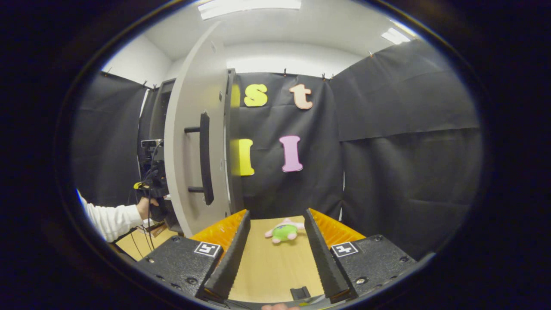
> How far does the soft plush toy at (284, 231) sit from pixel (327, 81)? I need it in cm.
137.1 centimetres
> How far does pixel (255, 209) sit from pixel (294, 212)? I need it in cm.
31.4 centimetres
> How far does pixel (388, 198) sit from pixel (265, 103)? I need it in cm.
116.2 centimetres
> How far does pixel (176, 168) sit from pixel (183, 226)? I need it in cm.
9.1 centimetres
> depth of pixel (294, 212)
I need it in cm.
102.9 centimetres
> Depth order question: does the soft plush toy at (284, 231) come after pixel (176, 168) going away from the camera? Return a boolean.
True
